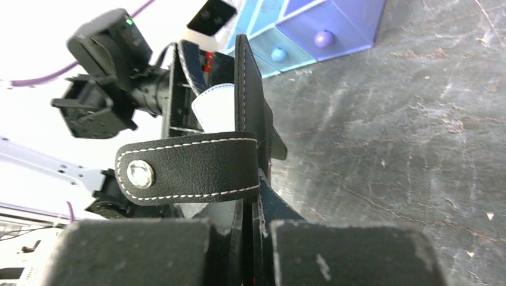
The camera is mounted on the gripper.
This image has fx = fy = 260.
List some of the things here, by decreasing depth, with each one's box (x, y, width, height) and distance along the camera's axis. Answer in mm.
1. light blue drawer box: [248, 23, 68, 49], 317 mm
2. purple drawer box: [276, 0, 109, 61], 258 mm

